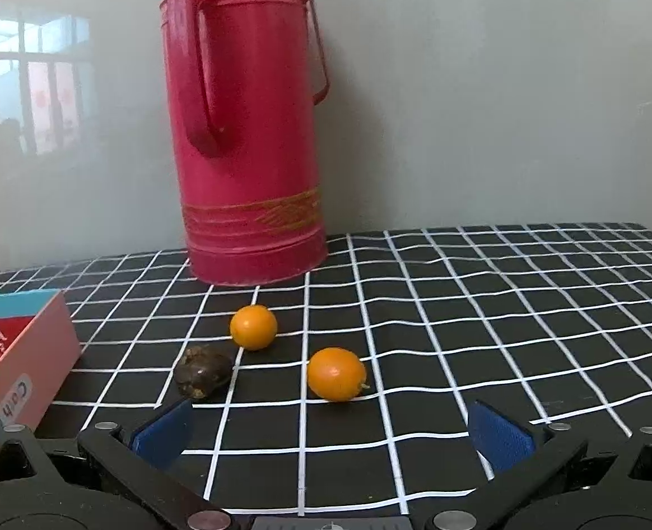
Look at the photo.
Prompt: Would you say the spot at 406,73 sits under 10 inches away from the camera?
Response: no

Prompt: Let me know the depth of the spot at 100,83. No need to be exact.
Response: 17 inches

Prompt: Say the depth of the spot at 565,114. No need to be exact.
Response: 19 inches

Prompt: The spot at 420,88 — depth? No need to be exact.
Response: 18 inches

Prompt: Work out how far the spot at 515,3 is from the camera's viewpoint. No need to be exact.
Response: 17 inches

Prompt: How far from the camera would you say the spot at 103,106 is? No need to be exact.
Response: 18 inches

